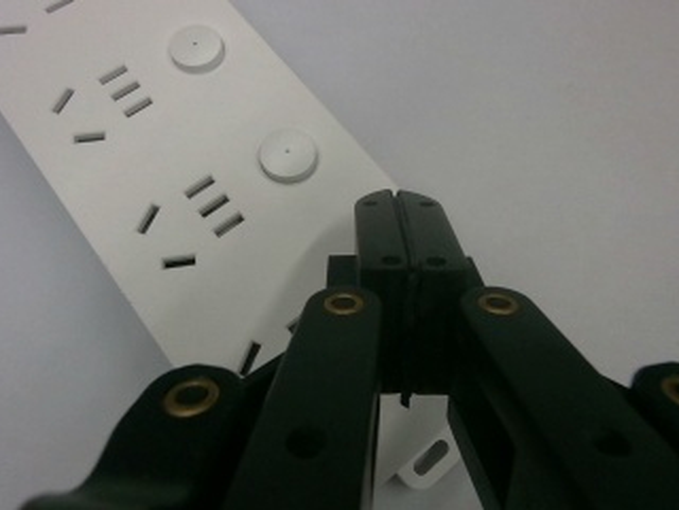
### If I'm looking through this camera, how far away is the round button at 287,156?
11 centimetres

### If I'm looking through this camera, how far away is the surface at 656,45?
17 centimetres

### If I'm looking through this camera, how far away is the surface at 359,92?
16 centimetres

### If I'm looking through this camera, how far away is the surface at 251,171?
12 centimetres

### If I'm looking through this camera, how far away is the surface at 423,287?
8 centimetres

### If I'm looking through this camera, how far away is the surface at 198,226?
11 centimetres

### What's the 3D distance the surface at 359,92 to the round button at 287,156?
6 centimetres

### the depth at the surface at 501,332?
7 centimetres

